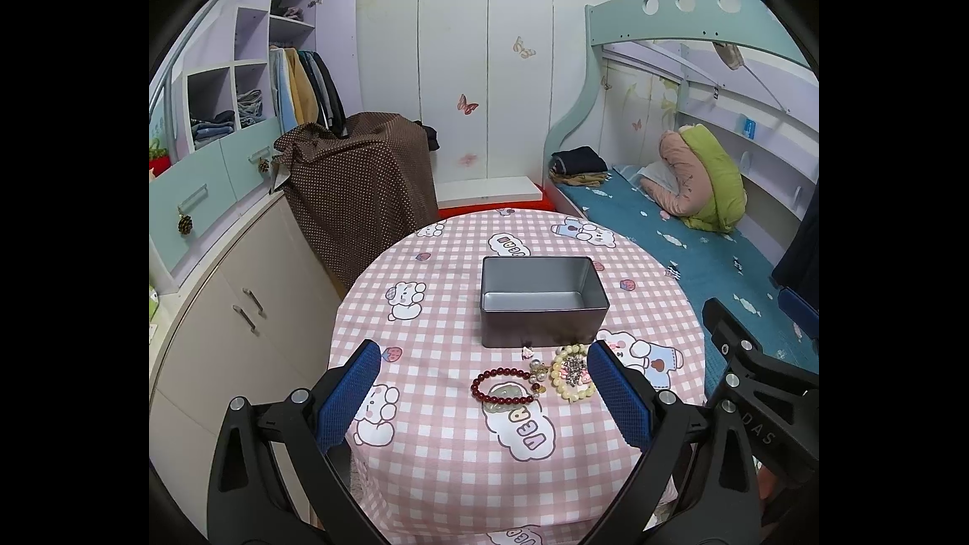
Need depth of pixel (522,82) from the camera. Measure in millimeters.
Maybe 1218 millimetres.
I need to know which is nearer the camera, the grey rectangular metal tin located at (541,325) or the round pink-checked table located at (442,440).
That would be the round pink-checked table.
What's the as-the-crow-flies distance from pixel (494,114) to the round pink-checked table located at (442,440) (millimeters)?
Roughly 1574 millimetres.
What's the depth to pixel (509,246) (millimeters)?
Estimated at 462 millimetres.
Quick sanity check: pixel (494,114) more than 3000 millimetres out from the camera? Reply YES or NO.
NO.
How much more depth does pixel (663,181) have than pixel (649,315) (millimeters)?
Just about 869 millimetres.
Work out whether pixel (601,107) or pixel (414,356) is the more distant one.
That's pixel (601,107).
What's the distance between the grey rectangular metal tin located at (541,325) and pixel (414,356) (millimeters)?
Somewhere around 157 millimetres.
